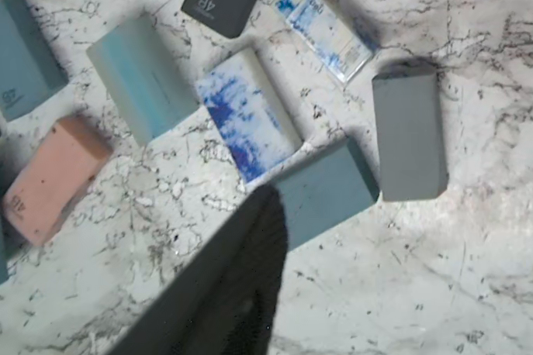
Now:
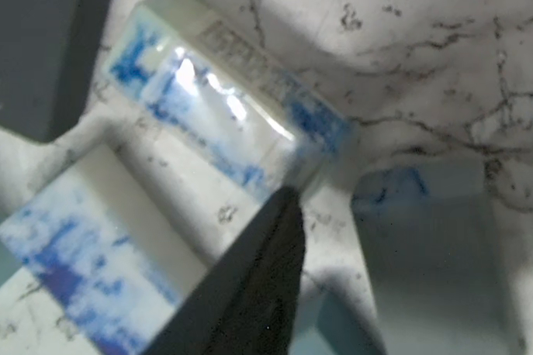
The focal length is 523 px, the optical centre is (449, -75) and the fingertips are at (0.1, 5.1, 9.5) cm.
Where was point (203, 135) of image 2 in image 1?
[314, 38]
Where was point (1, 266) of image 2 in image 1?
[188, 106]
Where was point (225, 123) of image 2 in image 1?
[325, 32]
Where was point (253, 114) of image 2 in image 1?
[340, 29]
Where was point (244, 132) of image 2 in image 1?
[334, 37]
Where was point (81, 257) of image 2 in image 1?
[235, 99]
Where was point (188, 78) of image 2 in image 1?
[313, 9]
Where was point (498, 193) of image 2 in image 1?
[442, 89]
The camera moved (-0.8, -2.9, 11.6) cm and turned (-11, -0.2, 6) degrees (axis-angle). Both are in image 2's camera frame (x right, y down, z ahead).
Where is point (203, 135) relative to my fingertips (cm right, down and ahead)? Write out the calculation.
In image 1: (314, 38)
Lens distortion: small
Without the rotation = (314, 38) rotated by (11, 0.2, -6) degrees = (326, -51)
Shift in y = -51 - 135 = -186 px
Pixels from centre = -51 - (-75) = 24 px
Depth = (focal length * move down - pixels from centre * move ahead) / shift = (523 * (-2.9) - 24 * 11.6) / (-186) = (-1516.7 - 278.4) / (-186) = -1795.1 / (-186) = 9.7 cm
Right of the camera: about -4.6 cm
Down from the camera: about 3.6 cm
Offset = (right, down, depth) - fingertips = (-4.6, 3.6, 9.7) - (0.1, 5.1, 9.5) = (-4.7, -1.5, 0.2) cm
Is that point where the fingertips would close? maybe
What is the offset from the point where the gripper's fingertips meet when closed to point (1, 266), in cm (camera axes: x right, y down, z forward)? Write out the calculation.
In image 1: (188, 106)
Lens distortion: small
Without the rotation = (188, 106) rotated by (11, 0.2, -6) degrees = (217, 24)
Shift in y = 24 - 266 = -242 px
Pixels from centre = 24 - (-75) = 99 px
Depth = (focal length * move down - pixels from centre * move ahead) / shift = (523 * (-2.9) - 99 * 11.6) / (-242) = (-1516.7 - 1148.4) / (-242) = -2665.1 / (-242) = 11.0 cm
Right of the camera: about -9.4 cm
Down from the camera: about 6.7 cm
Offset = (right, down, depth) - fingertips = (-9.4, 6.7, 11.0) - (0.1, 5.1, 9.5) = (-9.5, 1.6, 1.5) cm
Is that point where the fingertips would close? no
